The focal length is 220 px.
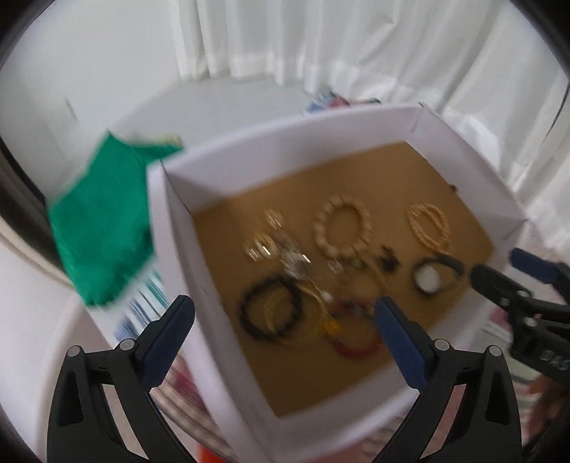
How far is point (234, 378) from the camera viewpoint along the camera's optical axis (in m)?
0.135

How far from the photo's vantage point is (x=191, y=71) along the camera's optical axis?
57.3 centimetres

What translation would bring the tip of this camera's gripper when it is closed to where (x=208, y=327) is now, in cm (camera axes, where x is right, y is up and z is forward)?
(-5.5, -3.3, 1.4)

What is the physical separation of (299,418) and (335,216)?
0.250m

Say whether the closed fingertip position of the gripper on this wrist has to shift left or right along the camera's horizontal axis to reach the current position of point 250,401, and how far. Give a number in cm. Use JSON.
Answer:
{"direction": "left", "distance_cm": 2.5}

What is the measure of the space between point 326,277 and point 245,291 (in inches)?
3.71

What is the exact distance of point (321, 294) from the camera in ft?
0.777

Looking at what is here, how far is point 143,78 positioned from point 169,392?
837mm

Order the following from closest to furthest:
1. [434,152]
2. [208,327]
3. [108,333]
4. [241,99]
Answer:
[208,327] → [108,333] → [434,152] → [241,99]

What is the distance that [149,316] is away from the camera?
222 mm

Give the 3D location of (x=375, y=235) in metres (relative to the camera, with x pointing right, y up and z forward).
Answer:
(0.123, 0.000, 0.274)

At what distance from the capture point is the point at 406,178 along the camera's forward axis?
0.330 m

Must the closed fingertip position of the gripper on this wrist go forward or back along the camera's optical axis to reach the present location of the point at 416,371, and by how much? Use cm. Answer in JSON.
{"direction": "back", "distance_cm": 7.3}

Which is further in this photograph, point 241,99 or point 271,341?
point 241,99

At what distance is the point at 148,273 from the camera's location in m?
0.250

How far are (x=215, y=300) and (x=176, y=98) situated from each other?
63.0cm

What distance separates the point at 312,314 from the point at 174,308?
6.71 inches

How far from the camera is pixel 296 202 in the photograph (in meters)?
0.298

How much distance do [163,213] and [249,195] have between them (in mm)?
147

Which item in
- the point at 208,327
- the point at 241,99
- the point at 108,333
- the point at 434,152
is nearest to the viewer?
the point at 208,327

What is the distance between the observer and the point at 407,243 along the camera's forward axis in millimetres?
269

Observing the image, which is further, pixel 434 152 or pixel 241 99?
pixel 241 99

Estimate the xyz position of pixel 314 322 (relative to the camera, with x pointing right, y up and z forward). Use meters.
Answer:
(0.034, -0.094, 0.222)

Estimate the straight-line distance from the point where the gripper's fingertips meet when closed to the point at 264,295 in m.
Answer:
0.113

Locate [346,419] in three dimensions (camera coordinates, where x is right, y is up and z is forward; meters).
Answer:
(0.053, -0.154, 0.130)

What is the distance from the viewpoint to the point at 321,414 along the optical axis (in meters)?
0.158

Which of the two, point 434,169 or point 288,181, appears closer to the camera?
point 288,181
